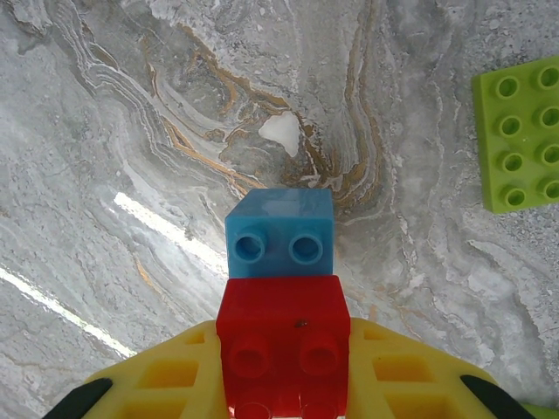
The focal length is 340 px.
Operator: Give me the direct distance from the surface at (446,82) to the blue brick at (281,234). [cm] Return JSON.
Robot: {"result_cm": 11.5}
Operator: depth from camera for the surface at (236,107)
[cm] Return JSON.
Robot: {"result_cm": 16.5}
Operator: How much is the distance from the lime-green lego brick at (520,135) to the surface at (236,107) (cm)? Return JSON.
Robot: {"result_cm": 12.8}
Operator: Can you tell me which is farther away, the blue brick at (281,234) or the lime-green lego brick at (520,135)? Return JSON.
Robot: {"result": "lime-green lego brick"}
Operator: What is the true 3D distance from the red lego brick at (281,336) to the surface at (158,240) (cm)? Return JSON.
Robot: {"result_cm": 12.7}
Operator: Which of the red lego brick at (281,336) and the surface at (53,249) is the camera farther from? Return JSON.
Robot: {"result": "surface at (53,249)"}
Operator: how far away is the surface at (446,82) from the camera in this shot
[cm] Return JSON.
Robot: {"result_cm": 15.4}
